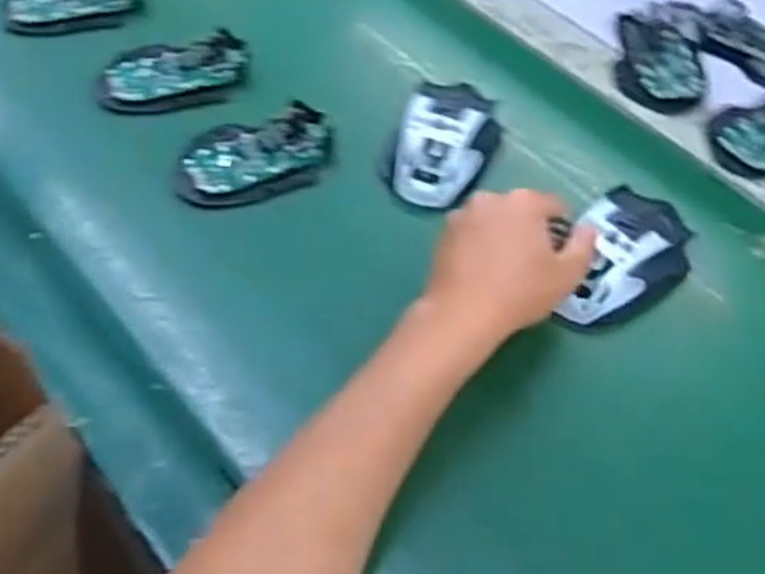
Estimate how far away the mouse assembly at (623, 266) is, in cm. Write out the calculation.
Endpoints: (620, 184), (620, 324)
Actual size ≈ 9.0 cm
Size in the image = 324 - 184 = 140 px
Focal length ≈ 890 px
Distance = focal length × actual size / size in the image = 890 × 9.0 / 140 = 57.2 cm
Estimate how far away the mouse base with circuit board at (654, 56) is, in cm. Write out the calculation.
Endpoints: (660, 18), (660, 113)
Actual size ≈ 7.7 cm
Size in the image = 113 - 18 = 95 px
Distance = focal length × actual size / size in the image = 890 × 7.7 / 95 = 72.1 cm
